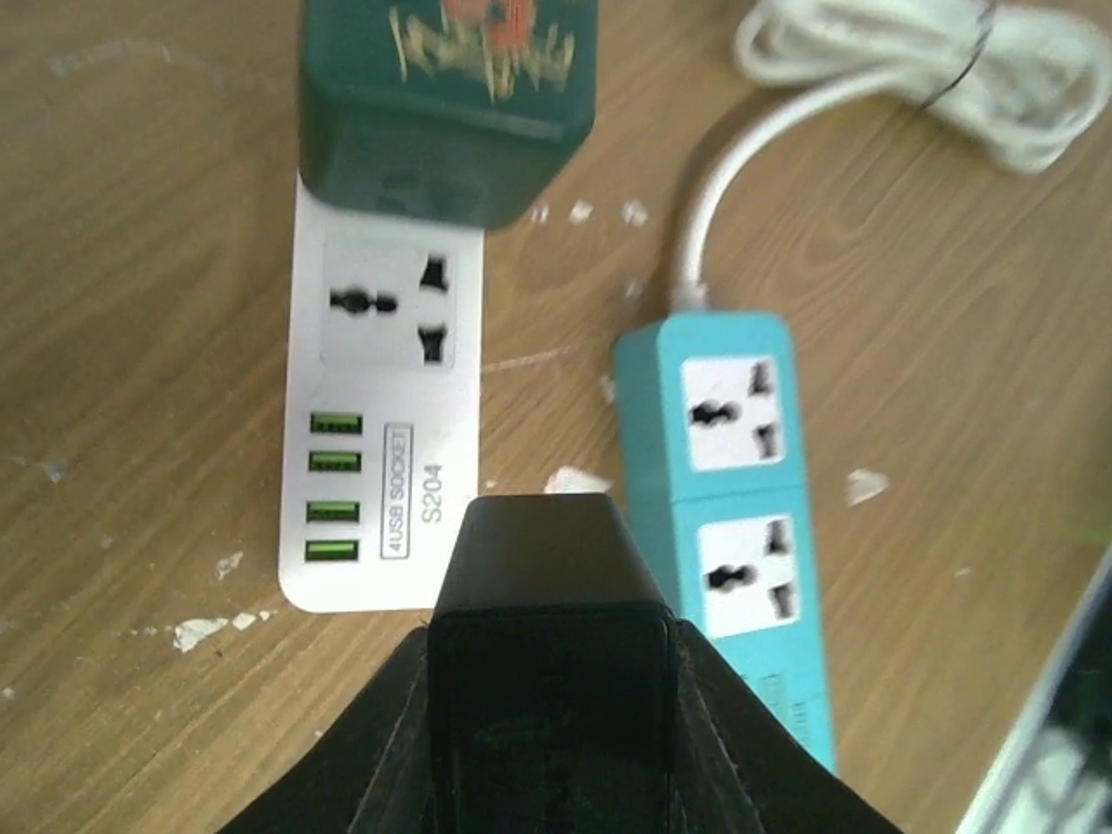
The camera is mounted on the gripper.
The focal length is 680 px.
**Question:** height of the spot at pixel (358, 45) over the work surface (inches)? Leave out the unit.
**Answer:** 3.5

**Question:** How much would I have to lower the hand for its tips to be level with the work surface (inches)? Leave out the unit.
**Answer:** 4.5

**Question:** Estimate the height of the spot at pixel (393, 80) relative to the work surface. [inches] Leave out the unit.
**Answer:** 3.5

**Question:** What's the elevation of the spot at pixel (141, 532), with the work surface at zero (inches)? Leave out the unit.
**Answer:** 0.0

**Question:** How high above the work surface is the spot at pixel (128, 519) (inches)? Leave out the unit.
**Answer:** 0.0

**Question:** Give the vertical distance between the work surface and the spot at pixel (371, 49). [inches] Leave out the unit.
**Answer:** 3.5

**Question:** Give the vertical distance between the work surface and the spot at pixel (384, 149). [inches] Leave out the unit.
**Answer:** 2.9

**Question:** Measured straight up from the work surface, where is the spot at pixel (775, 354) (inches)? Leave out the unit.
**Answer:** 1.2

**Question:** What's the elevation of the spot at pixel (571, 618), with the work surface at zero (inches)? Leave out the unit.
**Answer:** 5.4

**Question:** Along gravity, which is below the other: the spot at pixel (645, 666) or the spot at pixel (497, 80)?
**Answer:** spot at pixel (497, 80)

